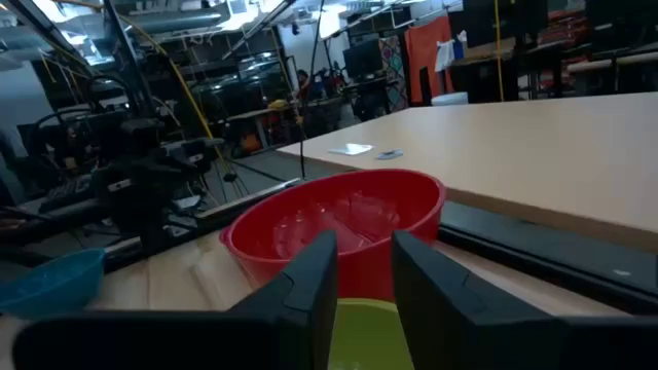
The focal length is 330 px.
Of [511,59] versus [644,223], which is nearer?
[644,223]

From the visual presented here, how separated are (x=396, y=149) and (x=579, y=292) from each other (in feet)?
2.004

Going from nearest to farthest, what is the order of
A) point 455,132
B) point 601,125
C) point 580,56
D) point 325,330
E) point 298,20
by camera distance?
1. point 325,330
2. point 601,125
3. point 455,132
4. point 580,56
5. point 298,20

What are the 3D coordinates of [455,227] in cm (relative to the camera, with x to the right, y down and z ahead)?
(18.2, 5.9, 48.5)

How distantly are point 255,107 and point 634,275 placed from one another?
5092mm

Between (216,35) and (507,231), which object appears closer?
(507,231)

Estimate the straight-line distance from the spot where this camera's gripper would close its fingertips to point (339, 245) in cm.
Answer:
36.4

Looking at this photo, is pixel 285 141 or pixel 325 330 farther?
pixel 285 141

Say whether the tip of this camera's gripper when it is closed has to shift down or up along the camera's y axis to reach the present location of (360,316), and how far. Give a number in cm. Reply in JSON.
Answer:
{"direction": "down", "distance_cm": 8.6}

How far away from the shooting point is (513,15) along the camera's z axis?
6.831ft

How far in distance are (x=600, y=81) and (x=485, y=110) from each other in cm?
136.4

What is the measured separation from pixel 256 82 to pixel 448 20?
299.1 cm

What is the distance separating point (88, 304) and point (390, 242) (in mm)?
532

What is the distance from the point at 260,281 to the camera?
0.343 m

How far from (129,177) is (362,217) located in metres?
0.360

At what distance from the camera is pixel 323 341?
7.7 cm

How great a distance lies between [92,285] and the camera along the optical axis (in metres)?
0.529

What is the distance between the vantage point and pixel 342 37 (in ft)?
14.131

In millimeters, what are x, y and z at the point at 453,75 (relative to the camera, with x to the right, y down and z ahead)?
(1094, -992, 2953)

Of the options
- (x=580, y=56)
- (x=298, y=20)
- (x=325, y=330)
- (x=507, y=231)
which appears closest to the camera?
(x=325, y=330)

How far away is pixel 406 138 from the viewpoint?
1.010 meters

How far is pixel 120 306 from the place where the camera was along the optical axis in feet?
1.697

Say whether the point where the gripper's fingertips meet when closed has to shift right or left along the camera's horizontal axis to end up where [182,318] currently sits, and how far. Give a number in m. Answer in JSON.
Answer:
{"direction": "left", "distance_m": 0.026}

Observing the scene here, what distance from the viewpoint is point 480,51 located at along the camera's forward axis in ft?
8.153

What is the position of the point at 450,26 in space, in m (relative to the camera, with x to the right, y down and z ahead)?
(1.104, -1.480, 3.048)

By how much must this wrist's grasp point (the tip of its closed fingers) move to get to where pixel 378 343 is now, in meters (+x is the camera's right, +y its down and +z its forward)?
(0.028, 0.107, 0.156)

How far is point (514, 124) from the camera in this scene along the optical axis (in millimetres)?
852
